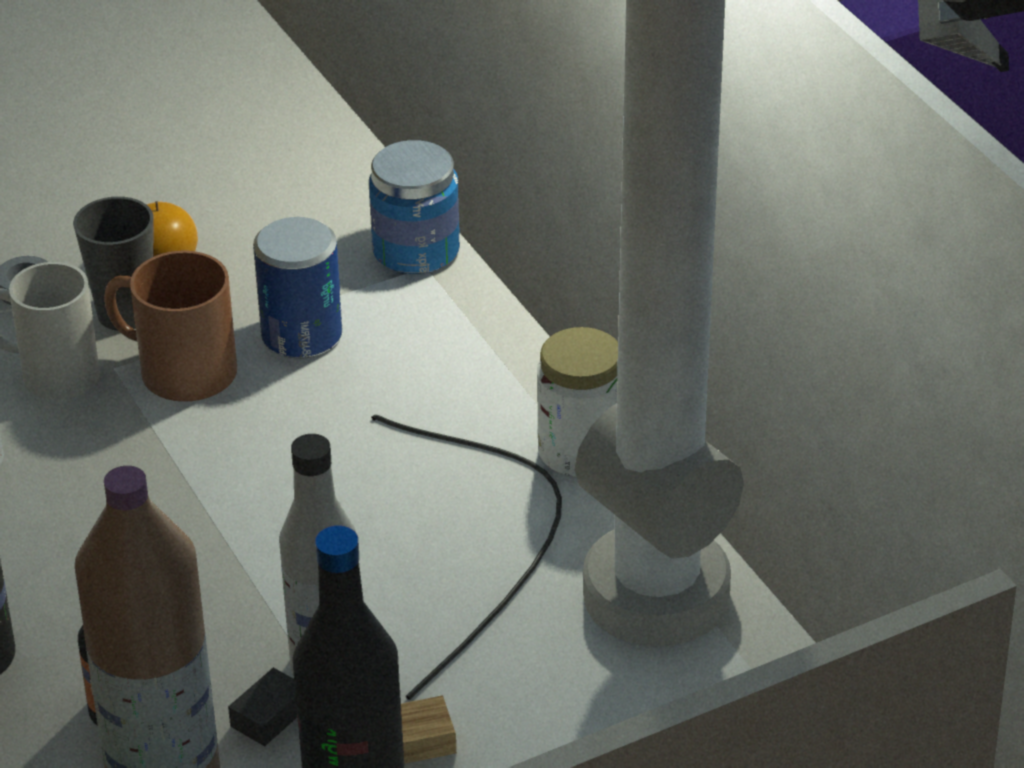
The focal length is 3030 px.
Query: What's the distance to the block seen at 427,729 from the camera position? Use a full sentence.
Result: The camera is separated from the block seen at 427,729 by 7.7 ft.
Query: the camera and the mug seen at 180,324 more than 4 ft apart? Return a boolean.
Result: true
Query: Estimate how far from the lens the jar seen at 573,391 is. Use a full sentence.
Result: Along the camera's viewing axis, the jar seen at 573,391 is 8.3 ft out.
Query: Would you say the spot at pixel 550,321 is behind the spot at pixel 675,748, depth-wise, from the camera's view? Return a boolean.
Result: true
Query: Looking at this photo, what's the depth of the spot at pixel 51,278? Use a full sentence.
Result: The spot at pixel 51,278 is at a depth of 8.8 ft.
Query: Pick the nearer of the spot at pixel 127,40 and the spot at pixel 705,645. Use a full sentence.
Result: When the spot at pixel 127,40 and the spot at pixel 705,645 are compared by distance to the camera, the closer is the spot at pixel 705,645.
